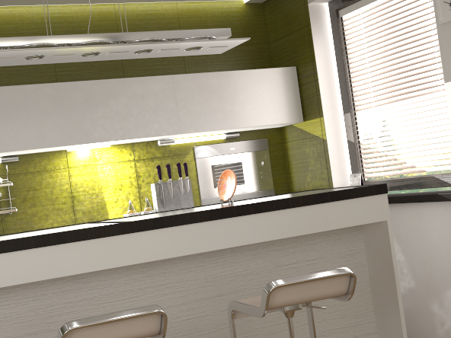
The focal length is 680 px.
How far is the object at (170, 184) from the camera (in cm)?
498.2
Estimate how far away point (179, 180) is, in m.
5.01
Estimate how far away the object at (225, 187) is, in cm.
382.8
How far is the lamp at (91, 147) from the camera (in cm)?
493.7
